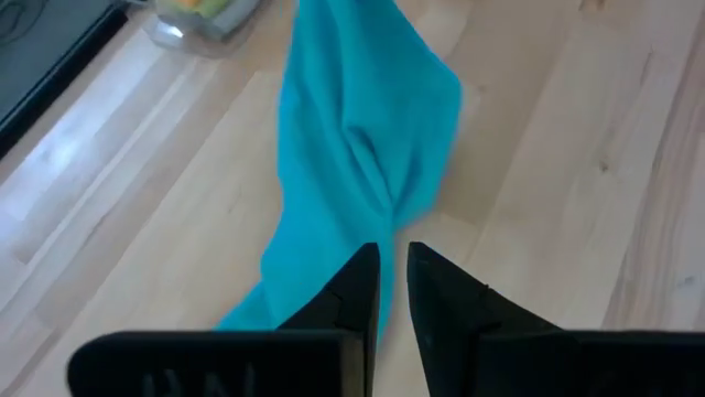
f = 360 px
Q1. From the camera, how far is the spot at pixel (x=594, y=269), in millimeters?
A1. 253 mm.

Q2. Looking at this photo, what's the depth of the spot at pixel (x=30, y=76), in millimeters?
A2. 444 mm.

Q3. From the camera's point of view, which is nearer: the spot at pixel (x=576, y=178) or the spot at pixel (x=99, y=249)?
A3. The spot at pixel (x=576, y=178).

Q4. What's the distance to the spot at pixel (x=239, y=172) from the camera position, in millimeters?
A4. 347 mm.

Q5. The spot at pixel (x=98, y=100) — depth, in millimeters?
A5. 429 mm.

